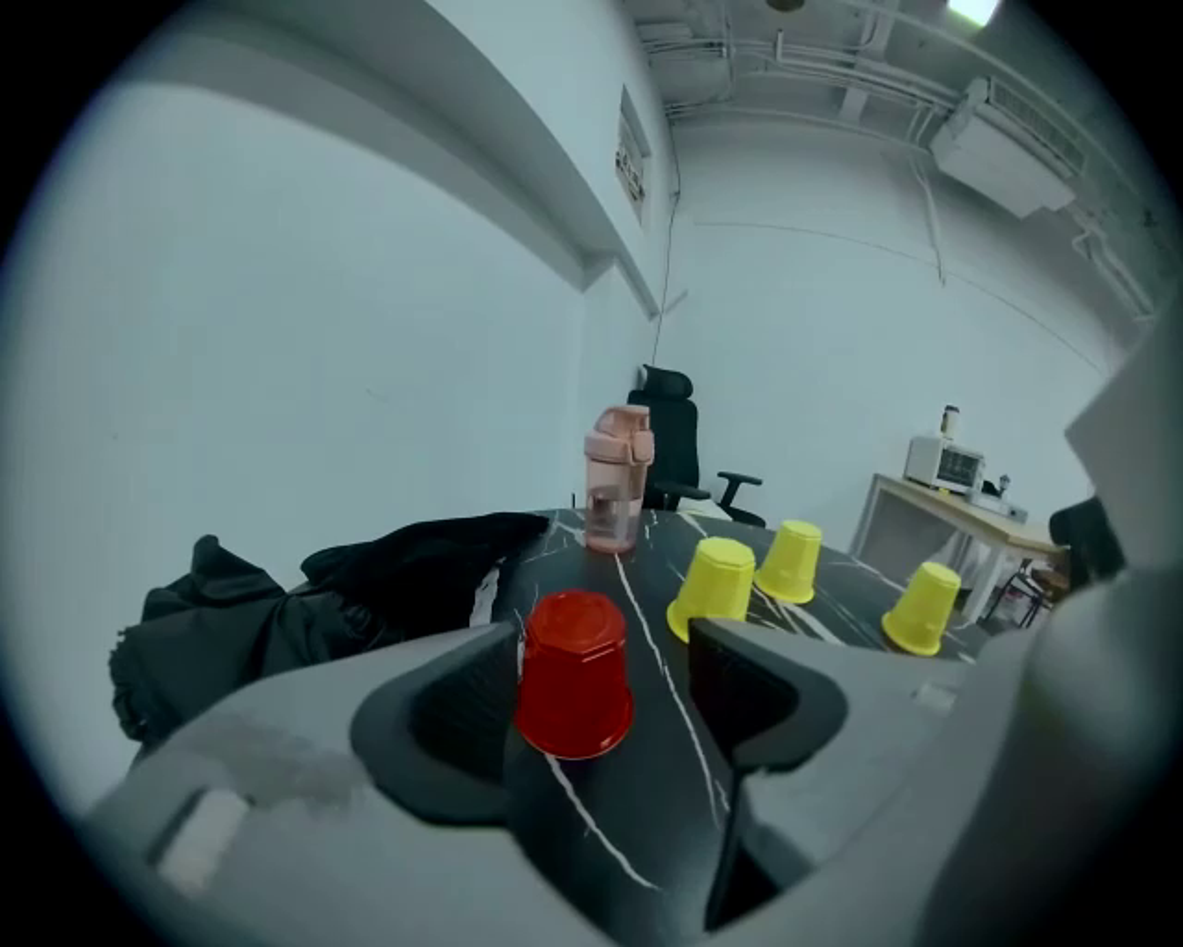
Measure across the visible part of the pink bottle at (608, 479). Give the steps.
Physical size ~ 6.8 cm
Edges: (588, 479), (644, 479)
Apparent size = 644 - 588 = 56 px
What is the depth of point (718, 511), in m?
1.16
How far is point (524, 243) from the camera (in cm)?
56.8
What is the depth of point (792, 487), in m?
1.42
